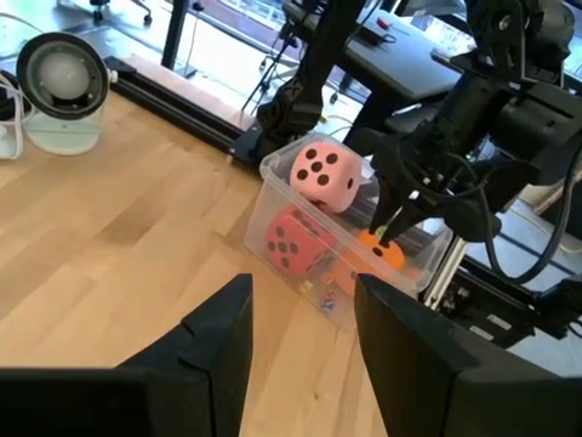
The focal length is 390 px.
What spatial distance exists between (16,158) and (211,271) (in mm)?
322

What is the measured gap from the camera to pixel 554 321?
2.473 ft

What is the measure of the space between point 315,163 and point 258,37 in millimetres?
3328

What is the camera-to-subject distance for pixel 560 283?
29.63 inches

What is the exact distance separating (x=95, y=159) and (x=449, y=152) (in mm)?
507

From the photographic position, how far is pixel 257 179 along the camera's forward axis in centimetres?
74.5

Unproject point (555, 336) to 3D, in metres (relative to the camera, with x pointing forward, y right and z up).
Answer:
(0.768, 0.499, -0.224)

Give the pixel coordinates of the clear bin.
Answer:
(279, 194)

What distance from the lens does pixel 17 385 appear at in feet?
0.113

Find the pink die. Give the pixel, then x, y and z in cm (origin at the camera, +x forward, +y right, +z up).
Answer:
[325,172], at (55.2, 4.7, 6.3)

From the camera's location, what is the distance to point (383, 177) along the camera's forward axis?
1.644 ft

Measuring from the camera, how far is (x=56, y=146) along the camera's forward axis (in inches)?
22.50

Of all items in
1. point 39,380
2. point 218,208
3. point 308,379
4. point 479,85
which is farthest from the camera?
point 218,208

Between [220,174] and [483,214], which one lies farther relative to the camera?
[220,174]

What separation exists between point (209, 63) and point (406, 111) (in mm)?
2545

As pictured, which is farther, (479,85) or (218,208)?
(218,208)

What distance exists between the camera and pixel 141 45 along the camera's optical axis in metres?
3.130

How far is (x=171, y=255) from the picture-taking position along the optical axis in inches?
21.19

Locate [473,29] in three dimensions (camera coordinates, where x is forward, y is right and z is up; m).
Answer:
(0.414, 0.186, 0.193)
